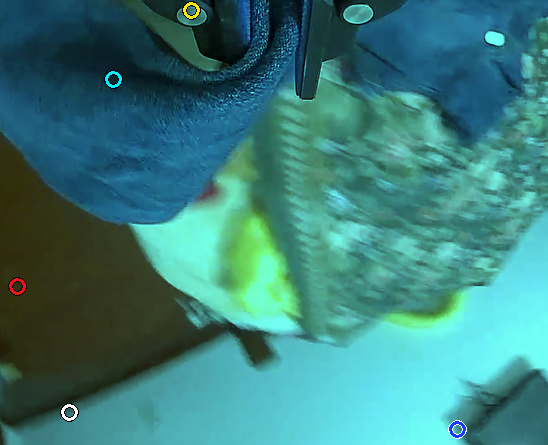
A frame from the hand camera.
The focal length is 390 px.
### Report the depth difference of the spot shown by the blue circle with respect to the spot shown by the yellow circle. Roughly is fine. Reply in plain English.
My estimate is 44 in.

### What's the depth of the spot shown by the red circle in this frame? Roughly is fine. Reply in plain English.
It's roughly 40 in from the lens.

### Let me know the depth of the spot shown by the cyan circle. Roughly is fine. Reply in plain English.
The spot shown by the cyan circle sits about 4 in away.

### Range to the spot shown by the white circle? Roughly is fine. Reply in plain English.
Looks like 61 in.

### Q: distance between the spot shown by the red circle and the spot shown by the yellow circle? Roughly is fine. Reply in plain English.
Around 50 in.

